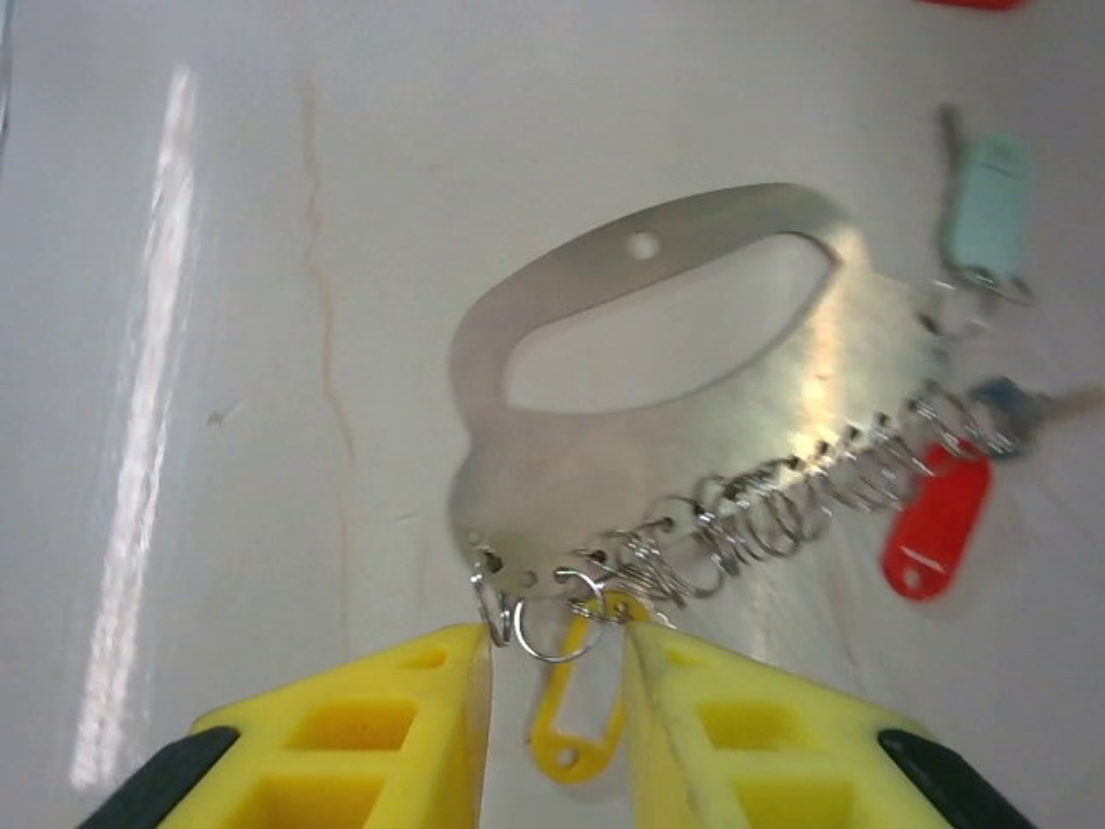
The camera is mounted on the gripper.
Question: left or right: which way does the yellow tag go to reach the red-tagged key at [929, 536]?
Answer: right

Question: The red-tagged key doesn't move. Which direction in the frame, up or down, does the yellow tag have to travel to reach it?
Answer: up

